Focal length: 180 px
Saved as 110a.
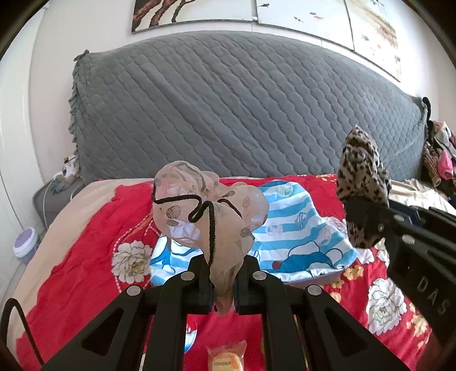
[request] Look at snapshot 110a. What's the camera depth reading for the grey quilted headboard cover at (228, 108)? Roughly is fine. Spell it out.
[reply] nineteen inches
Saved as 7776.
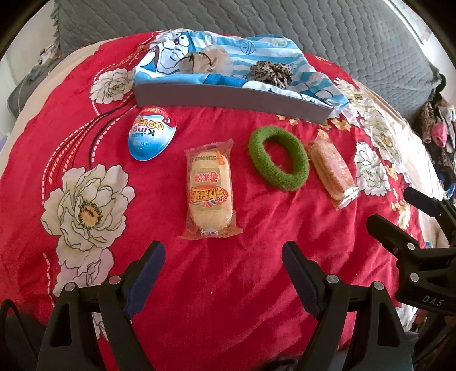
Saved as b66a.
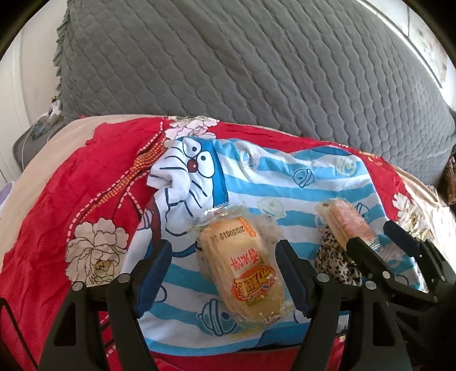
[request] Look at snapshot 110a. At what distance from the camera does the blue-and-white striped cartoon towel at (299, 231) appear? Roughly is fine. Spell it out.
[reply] twelve inches
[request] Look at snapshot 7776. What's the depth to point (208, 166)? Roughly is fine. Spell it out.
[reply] six inches
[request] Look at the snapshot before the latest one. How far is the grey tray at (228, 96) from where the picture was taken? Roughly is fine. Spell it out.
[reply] seven inches
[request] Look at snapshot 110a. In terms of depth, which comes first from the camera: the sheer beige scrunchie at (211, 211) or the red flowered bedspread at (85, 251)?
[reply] the sheer beige scrunchie
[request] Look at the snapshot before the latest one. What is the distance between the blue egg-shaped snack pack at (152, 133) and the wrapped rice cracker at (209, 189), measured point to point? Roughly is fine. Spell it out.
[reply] three inches
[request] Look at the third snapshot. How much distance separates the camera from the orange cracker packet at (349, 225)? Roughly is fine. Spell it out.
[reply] six inches
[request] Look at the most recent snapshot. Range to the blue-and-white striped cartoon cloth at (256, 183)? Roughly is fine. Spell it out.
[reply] nine inches
